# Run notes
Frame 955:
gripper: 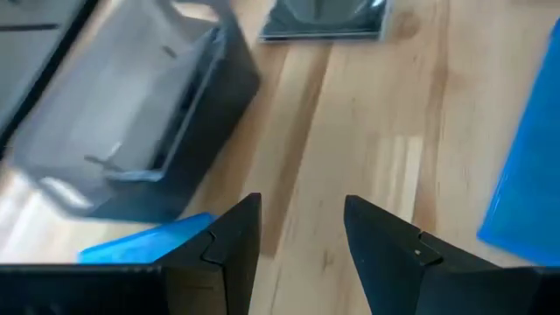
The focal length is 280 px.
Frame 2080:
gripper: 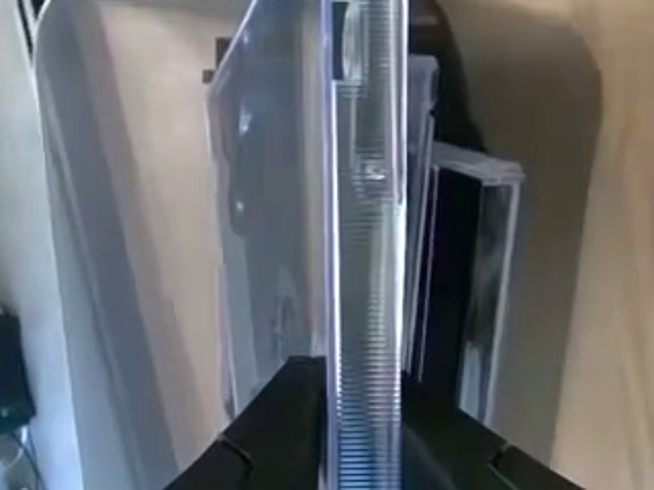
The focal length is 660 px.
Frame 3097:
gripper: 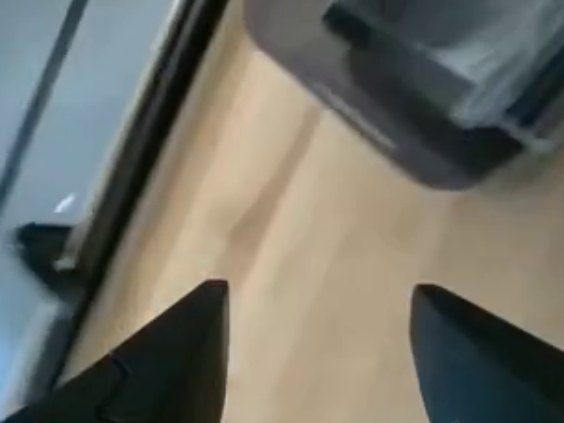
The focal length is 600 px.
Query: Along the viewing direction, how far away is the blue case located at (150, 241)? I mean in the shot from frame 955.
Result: Approximately 0.24 metres.
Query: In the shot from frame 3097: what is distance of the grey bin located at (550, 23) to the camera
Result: Approximately 0.20 metres.
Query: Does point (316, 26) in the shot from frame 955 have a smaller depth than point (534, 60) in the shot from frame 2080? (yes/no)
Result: No.
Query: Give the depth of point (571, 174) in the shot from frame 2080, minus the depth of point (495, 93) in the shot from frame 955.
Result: -0.03 metres.
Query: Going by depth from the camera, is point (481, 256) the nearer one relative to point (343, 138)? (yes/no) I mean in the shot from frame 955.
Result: Yes.
